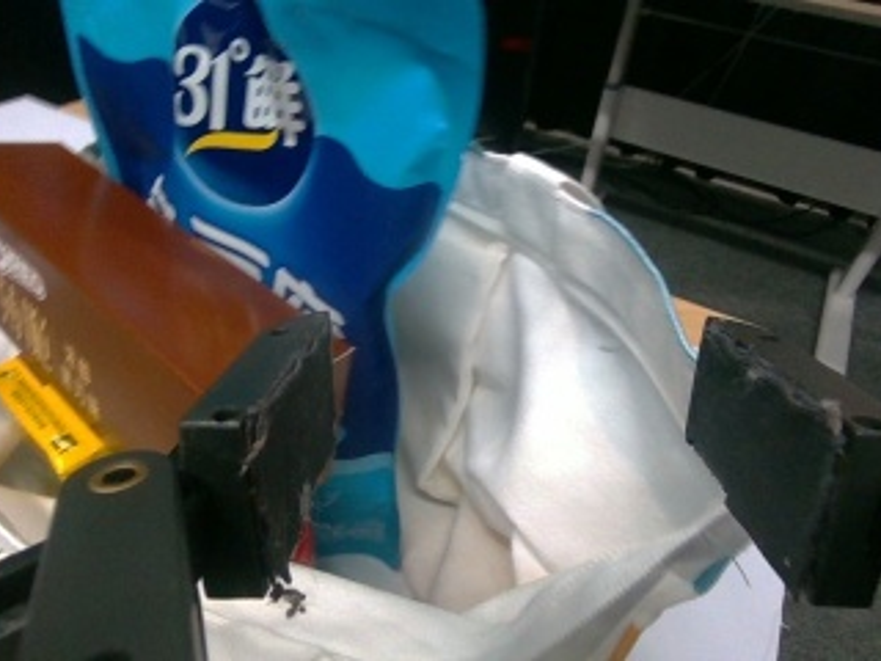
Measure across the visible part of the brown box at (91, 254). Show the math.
True span ≈ 6.6 cm
Edges: (22, 348), (136, 196)
Span in pixels = √((136 - 22)² + (348 - 196)²) = 190 px
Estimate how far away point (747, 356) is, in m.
0.084
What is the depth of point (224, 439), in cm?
6.7
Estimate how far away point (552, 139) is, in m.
2.060
